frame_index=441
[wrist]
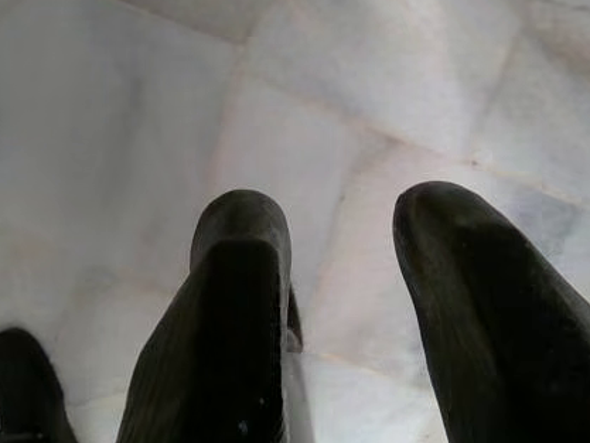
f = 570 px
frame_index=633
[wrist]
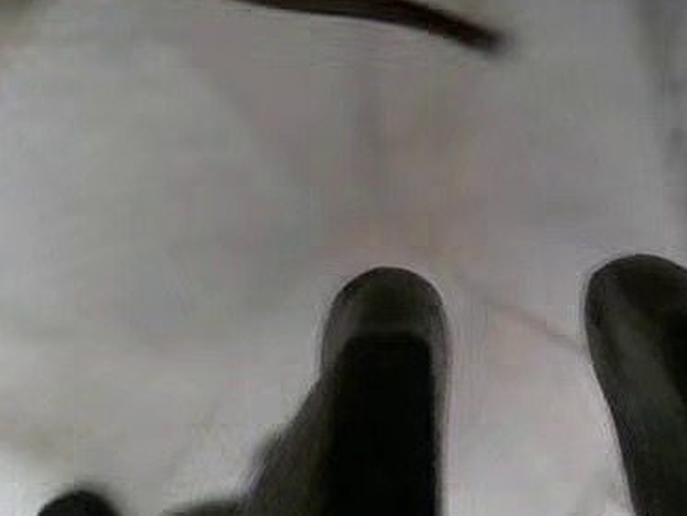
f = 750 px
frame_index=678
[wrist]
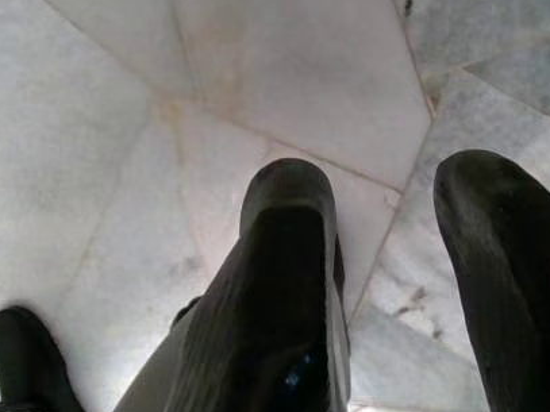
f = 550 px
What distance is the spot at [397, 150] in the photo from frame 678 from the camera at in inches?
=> 25.2
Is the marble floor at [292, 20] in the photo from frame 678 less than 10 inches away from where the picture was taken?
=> Nope.
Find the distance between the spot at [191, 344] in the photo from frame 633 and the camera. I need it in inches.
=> 26.2
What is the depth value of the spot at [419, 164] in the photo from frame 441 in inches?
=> 25.4
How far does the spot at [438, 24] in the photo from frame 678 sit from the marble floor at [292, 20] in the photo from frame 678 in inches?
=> 6.9
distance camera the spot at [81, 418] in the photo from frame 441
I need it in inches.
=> 25.5
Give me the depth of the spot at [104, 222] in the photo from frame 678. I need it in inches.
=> 26.8
